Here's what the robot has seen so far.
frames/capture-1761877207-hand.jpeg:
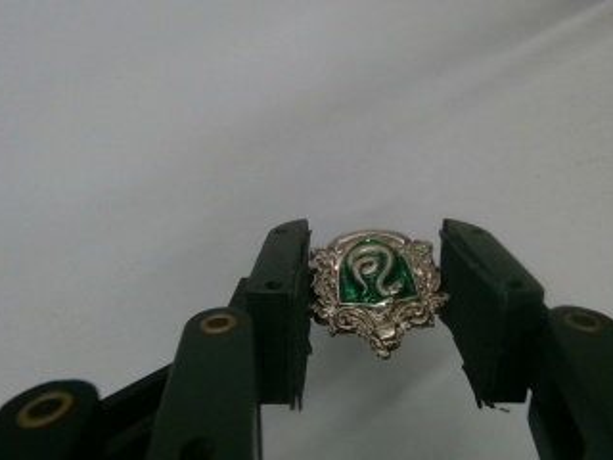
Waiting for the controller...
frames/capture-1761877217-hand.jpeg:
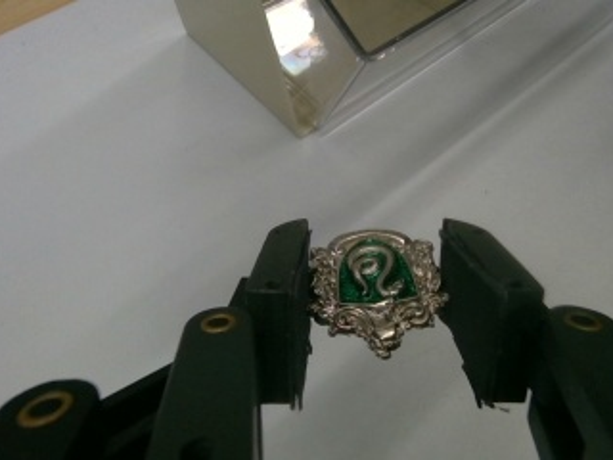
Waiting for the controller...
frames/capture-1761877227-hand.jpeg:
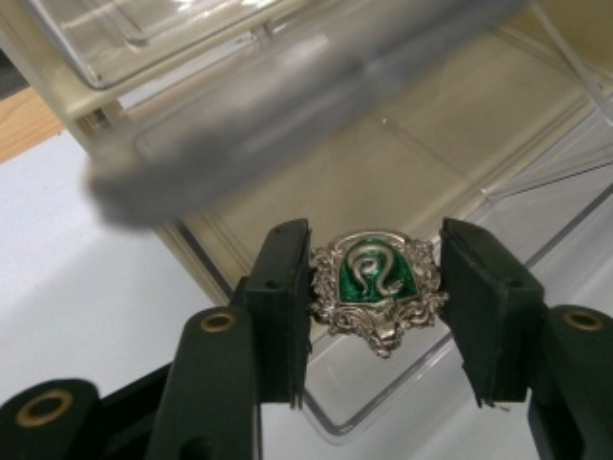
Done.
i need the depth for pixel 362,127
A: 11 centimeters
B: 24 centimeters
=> B
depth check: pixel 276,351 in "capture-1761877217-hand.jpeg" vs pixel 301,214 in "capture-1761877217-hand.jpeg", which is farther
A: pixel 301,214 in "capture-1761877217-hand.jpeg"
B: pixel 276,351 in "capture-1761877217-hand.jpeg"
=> A
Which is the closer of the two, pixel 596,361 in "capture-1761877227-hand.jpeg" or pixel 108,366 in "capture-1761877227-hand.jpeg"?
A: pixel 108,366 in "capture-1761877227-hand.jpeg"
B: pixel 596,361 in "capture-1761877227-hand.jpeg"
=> B
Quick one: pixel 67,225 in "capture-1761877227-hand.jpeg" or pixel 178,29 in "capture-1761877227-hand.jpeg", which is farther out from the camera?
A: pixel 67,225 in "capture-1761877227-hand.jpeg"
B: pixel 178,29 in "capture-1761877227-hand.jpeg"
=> A
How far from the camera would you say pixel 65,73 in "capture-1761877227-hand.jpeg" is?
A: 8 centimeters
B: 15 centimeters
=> A
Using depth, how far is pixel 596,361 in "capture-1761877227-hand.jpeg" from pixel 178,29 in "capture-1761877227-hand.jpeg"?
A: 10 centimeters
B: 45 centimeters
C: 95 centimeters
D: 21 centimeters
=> A
